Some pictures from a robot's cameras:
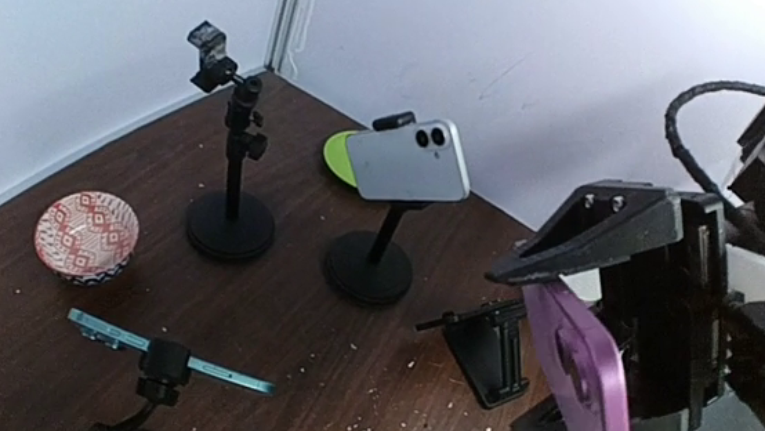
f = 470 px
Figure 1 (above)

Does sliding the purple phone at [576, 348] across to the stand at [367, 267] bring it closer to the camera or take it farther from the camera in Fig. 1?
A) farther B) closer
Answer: A
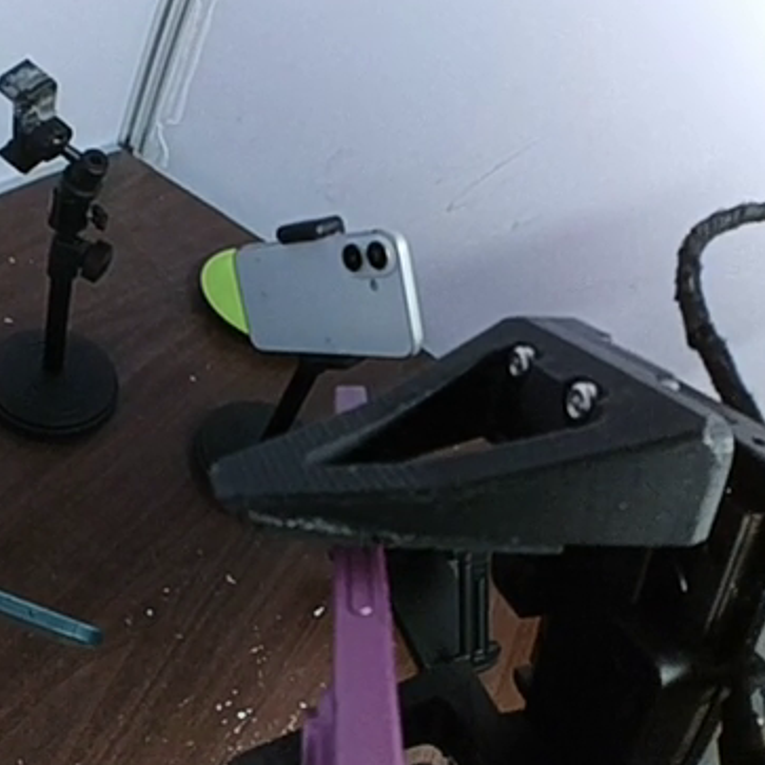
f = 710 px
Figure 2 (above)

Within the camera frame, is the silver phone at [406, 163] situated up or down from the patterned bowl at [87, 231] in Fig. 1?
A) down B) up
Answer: B
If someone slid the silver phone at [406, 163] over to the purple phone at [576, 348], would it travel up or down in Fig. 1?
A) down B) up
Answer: A
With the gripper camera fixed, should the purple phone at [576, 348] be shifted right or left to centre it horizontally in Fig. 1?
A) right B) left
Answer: B
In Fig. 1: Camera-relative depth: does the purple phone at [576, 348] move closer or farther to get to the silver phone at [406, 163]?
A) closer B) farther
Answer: B
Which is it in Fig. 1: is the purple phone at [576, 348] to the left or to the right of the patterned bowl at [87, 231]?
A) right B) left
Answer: A
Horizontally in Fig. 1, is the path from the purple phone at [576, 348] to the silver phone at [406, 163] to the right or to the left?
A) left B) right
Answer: A
